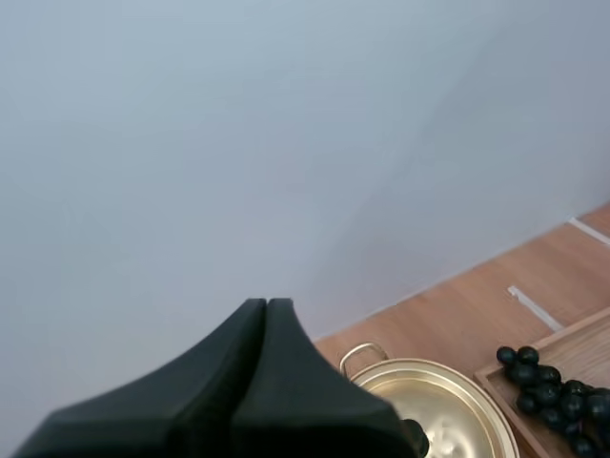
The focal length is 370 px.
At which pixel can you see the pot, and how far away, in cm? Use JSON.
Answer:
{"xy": [439, 401], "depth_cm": 35.1}

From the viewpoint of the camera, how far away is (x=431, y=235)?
489 mm

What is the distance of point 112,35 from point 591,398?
486mm

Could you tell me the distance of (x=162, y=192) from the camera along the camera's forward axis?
0.334 metres

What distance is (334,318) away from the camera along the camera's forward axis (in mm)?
513

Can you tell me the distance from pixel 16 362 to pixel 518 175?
0.622 meters

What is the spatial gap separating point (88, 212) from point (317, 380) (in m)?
0.322

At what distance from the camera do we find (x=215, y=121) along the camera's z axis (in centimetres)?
31.5

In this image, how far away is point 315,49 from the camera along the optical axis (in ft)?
1.021

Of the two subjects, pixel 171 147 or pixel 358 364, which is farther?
pixel 358 364

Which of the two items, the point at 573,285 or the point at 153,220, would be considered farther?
the point at 573,285

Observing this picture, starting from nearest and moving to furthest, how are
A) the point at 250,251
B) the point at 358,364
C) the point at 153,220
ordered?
the point at 153,220, the point at 250,251, the point at 358,364

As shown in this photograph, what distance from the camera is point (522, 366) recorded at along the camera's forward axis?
1.240ft

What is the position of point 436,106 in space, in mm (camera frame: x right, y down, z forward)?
(130, -127, 385)

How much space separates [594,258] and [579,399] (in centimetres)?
25.4

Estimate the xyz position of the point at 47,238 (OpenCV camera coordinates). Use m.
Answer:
(-0.231, 0.009, 0.321)

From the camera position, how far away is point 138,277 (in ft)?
1.231

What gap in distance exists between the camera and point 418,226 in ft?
1.548
